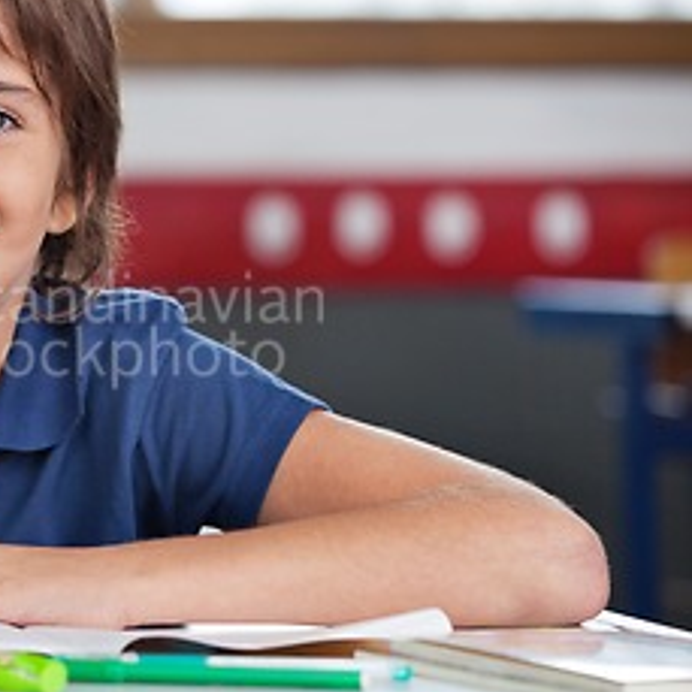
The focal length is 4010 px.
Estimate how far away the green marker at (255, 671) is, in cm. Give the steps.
Opposite edges: (64, 667), (410, 678)
Physical size parallel to the image plane ~ 10.7 cm
Apparent size = sqrt((410 - 64)**2 + (678 - 667)**2) = 346 px
Distance = focal length * physical size / apparent size = 4010 * 10.7 / 346 = 124.0 cm
